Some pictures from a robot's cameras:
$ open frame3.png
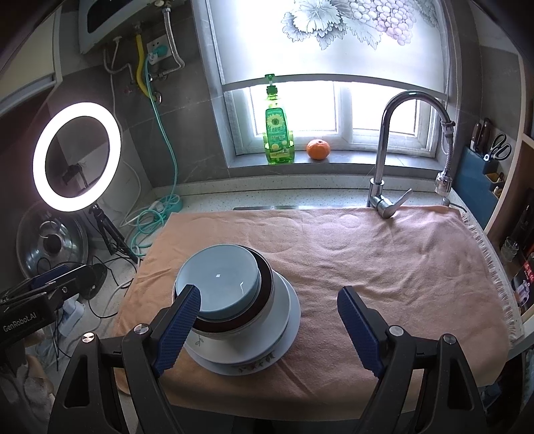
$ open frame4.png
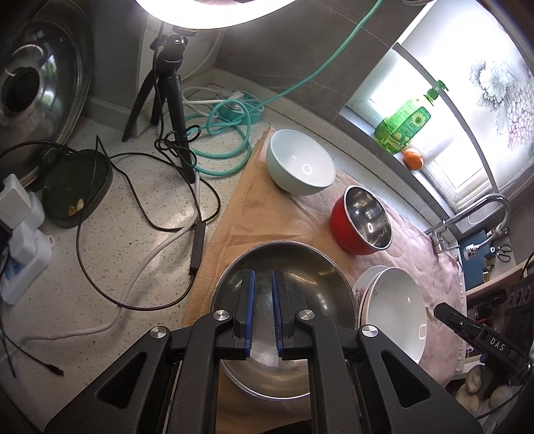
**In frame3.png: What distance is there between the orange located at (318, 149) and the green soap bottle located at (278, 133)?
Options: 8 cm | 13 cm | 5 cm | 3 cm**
13 cm

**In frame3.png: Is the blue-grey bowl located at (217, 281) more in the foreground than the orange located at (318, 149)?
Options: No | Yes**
Yes

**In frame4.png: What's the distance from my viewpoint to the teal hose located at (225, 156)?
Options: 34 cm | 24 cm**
34 cm

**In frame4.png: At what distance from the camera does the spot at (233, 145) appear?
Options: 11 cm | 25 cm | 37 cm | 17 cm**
37 cm

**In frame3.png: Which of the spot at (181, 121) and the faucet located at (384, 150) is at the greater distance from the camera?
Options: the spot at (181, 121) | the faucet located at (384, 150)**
the spot at (181, 121)

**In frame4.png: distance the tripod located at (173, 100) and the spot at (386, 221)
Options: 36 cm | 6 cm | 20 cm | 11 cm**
36 cm

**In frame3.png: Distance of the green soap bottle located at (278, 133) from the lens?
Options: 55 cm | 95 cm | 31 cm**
55 cm

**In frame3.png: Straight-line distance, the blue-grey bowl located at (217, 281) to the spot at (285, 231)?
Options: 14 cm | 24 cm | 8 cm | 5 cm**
24 cm

